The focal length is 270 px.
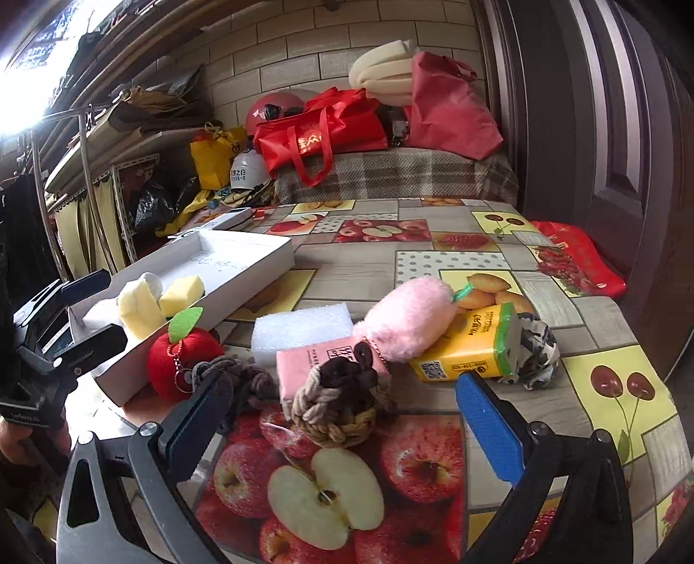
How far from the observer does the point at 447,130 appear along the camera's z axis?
57.8cm

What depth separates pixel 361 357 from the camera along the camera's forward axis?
15.8cm

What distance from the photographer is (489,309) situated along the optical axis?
0.555 feet

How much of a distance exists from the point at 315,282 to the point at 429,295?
0.622 feet

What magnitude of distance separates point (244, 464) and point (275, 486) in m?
0.027

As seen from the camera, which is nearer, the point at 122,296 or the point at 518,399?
the point at 518,399

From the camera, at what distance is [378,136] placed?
690 mm

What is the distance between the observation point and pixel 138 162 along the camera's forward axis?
86.1 cm

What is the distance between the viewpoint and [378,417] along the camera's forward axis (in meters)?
0.166

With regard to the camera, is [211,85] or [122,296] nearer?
[122,296]

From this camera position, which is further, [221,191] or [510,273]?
[221,191]

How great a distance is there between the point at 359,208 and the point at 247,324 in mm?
418

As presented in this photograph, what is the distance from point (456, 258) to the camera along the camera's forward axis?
0.348 meters

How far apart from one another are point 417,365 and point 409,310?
4.2 centimetres

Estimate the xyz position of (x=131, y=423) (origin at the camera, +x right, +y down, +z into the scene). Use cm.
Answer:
(-18.6, 11.3, 15.8)

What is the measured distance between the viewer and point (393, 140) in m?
0.796

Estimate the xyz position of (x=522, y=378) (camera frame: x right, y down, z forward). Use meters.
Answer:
(0.135, 0.064, 0.162)

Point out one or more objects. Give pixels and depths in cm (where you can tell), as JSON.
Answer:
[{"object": "dark door", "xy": [607, 109]}, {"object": "yellow tissue pack", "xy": [469, 347], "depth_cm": 15.3}, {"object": "patterned scrunchie", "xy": [534, 352], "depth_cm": 16.0}, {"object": "beige rope knot", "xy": [333, 417]}, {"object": "white box", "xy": [260, 256]}, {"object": "pink plush", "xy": [408, 317], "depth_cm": 16.0}]
